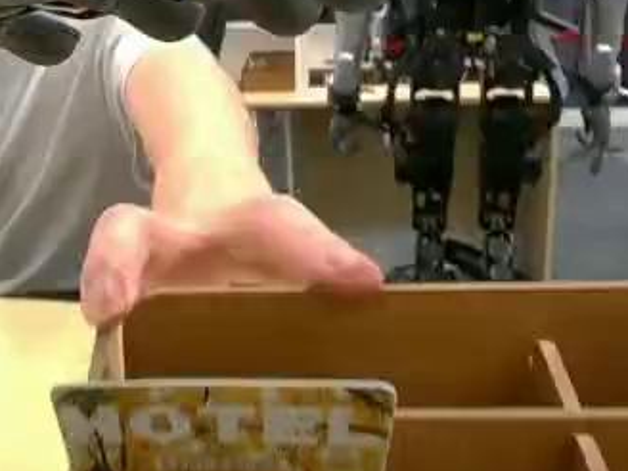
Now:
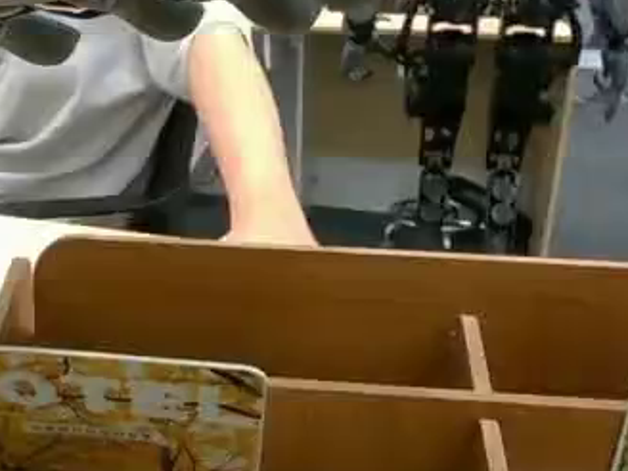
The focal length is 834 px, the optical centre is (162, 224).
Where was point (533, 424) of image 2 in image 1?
[623, 437]
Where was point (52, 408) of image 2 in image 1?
[185, 442]
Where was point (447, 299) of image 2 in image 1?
[524, 326]
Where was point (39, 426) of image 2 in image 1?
[170, 462]
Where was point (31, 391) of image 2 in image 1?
[167, 425]
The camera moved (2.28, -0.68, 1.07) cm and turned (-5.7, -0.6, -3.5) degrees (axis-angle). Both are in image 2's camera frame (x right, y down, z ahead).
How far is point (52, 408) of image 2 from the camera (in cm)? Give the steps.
In image 1: (185, 442)
Lens distortion: small
With the camera's turn undone = (185, 442) rotated by (5.7, 0.6, 3.5) degrees = (183, 357)
Disparity in x = 183 − 52 = 131 px
Pixels from centre = 183 − 162 = 21 px
Depth = (focal length × move right − pixels from centre × move ahead) ÷ disparity = (834 × 2.28 − 21 × 1.07) ÷ 131 = (1901.52 − 22.47) ÷ 131 = 1879.05 ÷ 131 = 14.3 cm
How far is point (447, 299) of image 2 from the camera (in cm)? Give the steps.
In image 1: (524, 326)
Lens distortion: small
With the camera's turn undone = (524, 326) rotated by (5.7, 0.6, 3.5) degrees = (527, 265)
Disparity in x = 527 − 447 = 80 px
Pixels from centre = 527 − 162 = 365 px
Depth = (focal length × move right − pixels from centre × move ahead) ÷ disparity = (834 × 2.28 − 365 × 1.07) ÷ 80 = (1901.52 − 390.55) ÷ 80 = 1510.97 ÷ 80 = 18.9 cm
